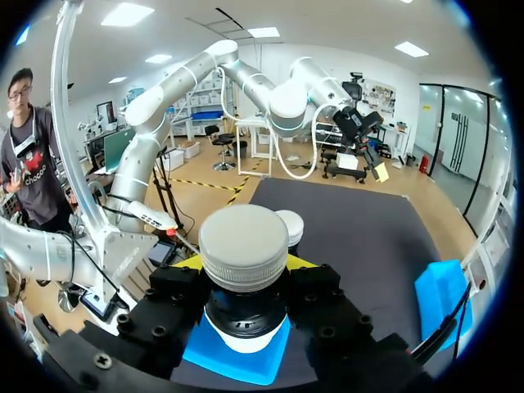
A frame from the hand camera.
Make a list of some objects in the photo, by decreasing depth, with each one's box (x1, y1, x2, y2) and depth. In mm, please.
- blue plastic bin: [192, 111, 224, 120]; 3896 mm
- white storage box: [199, 94, 210, 105]; 3785 mm
- metal shelving unit: [172, 71, 233, 137]; 3739 mm
- white storage box: [210, 92, 220, 103]; 3697 mm
- white storage box: [202, 80, 214, 90]; 3539 mm
- white storage box: [258, 133, 270, 145]; 3302 mm
- white storage box: [178, 142, 200, 160]; 3016 mm
- white storage box: [161, 149, 184, 171]; 2598 mm
- black office chair: [205, 125, 236, 171]; 2491 mm
- white storage box: [337, 153, 359, 170]; 2194 mm
- black tripod: [153, 147, 183, 229]; 1327 mm

